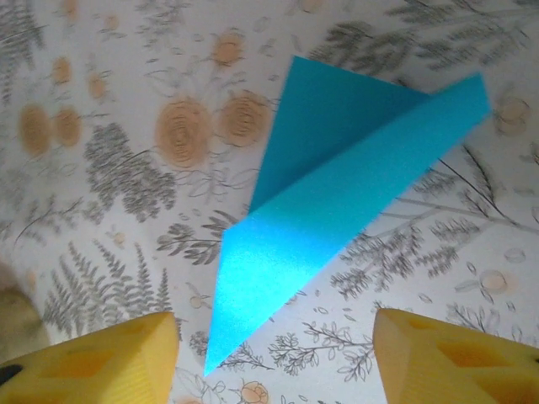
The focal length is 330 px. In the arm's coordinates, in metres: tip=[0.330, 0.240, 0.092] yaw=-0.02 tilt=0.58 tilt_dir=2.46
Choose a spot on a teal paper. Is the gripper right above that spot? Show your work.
Teal paper: at (354, 138)
Spot straight below the gripper: (345, 259)
Offset right in the image: about 0.006 m
Offset up in the image: about 0.058 m
Image right, in the arm's axes = (cos(yaw), sin(yaw)) = (cos(-0.02), sin(-0.02)) = (1.000, -0.020)
Image up, in the arm's axes = (-sin(yaw), cos(yaw)) = (0.020, 1.000)
Move = offset right * image right + offset up * image up = 0.006 * (1.000, -0.020) + 0.058 * (0.020, 1.000) = (0.007, 0.058) m
Goal = tip + move = (0.330, 0.240) + (0.007, 0.058) = (0.337, 0.298) m
Length of the move = sqrt(0.007^2 + 0.058^2) = 0.058 m
Lined up (within 0.02 m)? 0.058 >= 0.02, so no
